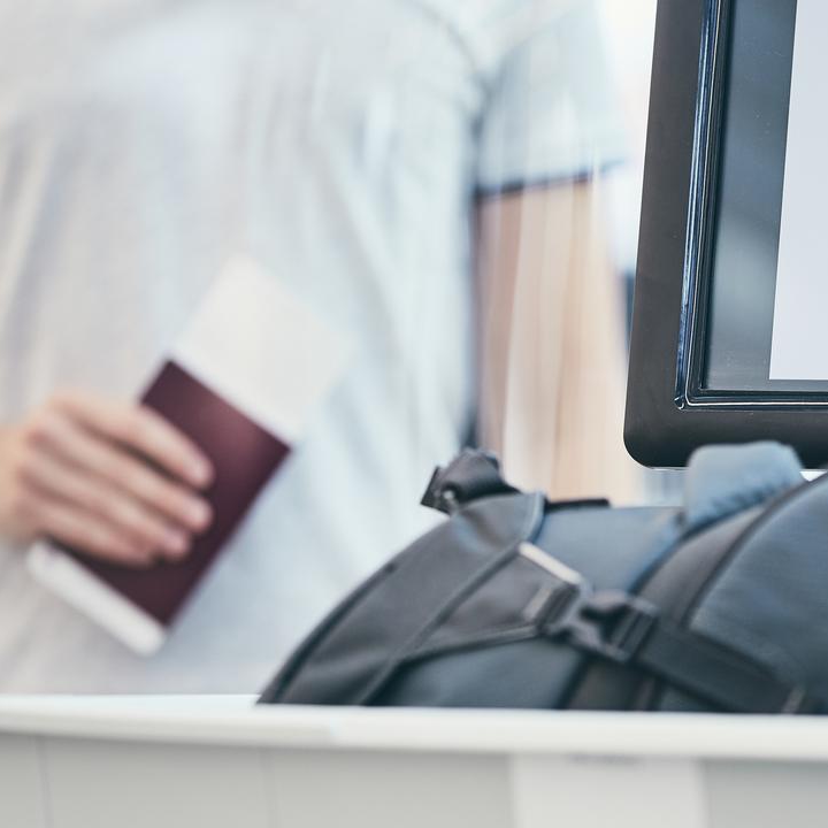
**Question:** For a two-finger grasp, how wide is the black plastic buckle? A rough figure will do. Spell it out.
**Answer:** One inch.

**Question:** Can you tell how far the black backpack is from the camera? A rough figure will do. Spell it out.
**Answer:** Twenty-five inches.

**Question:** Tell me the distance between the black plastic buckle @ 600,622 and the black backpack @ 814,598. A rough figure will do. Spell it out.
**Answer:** Four inches.

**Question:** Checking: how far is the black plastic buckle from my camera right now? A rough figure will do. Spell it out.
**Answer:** Twenty-six inches.

